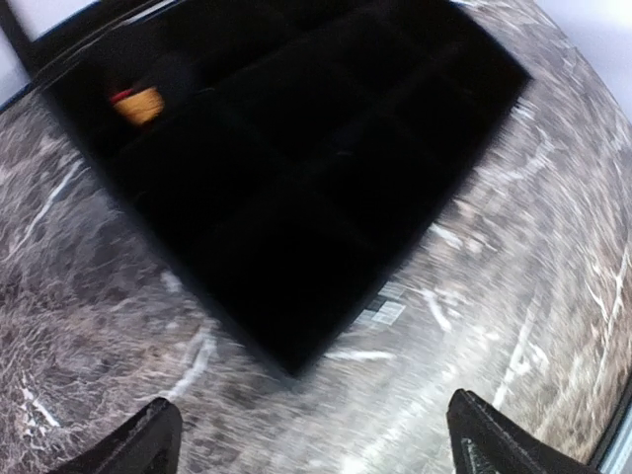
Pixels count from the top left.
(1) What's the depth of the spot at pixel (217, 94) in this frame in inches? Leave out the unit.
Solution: 8.0
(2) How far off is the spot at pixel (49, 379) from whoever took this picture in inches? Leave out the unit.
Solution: 7.2
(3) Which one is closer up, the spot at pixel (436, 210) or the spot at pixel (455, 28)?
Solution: spot at pixel (436, 210)
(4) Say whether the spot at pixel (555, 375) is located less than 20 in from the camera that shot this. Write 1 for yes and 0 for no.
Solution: 1
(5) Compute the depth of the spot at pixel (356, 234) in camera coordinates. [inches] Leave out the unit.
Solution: 7.7
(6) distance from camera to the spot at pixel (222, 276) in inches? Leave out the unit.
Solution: 7.8
